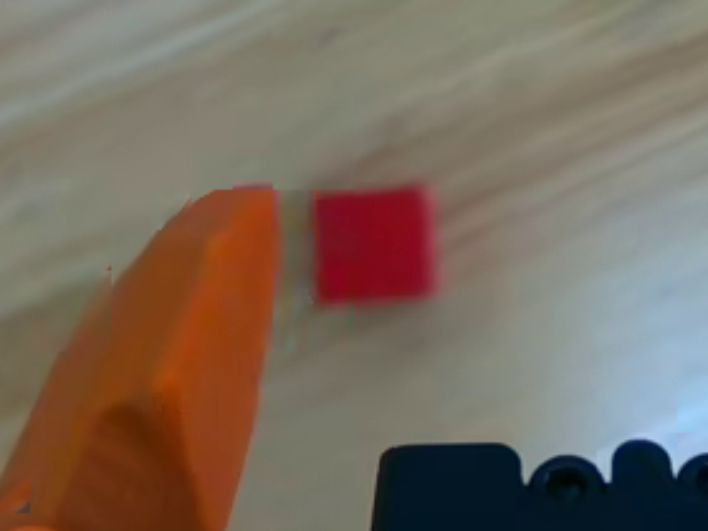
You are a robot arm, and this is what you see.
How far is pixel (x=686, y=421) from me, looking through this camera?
37.2 cm from the camera.
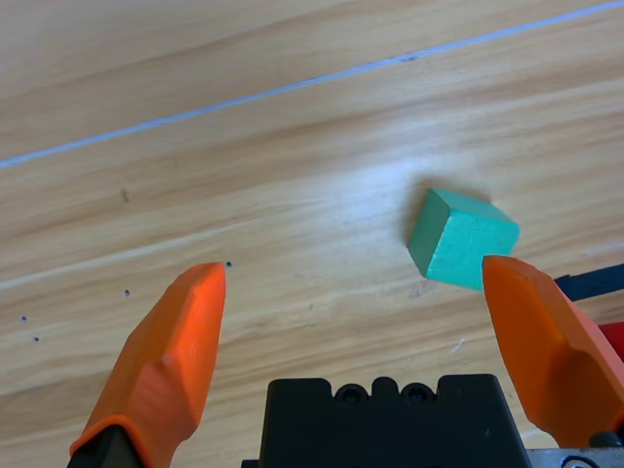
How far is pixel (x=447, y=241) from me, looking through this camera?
22.4 cm from the camera.
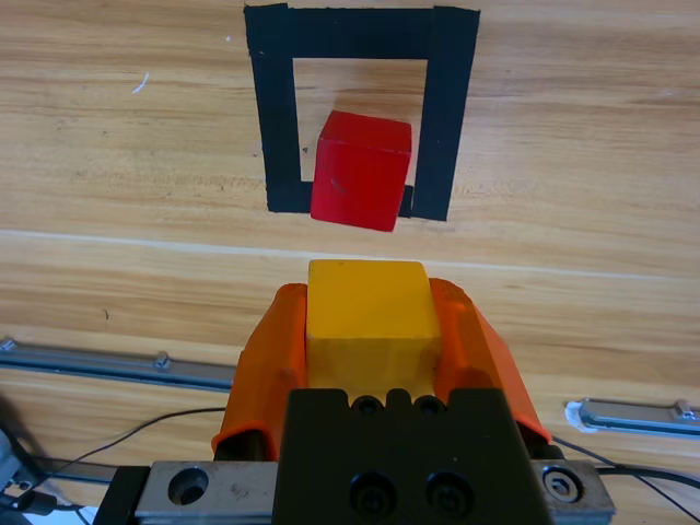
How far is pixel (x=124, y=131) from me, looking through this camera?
23.0 cm from the camera.
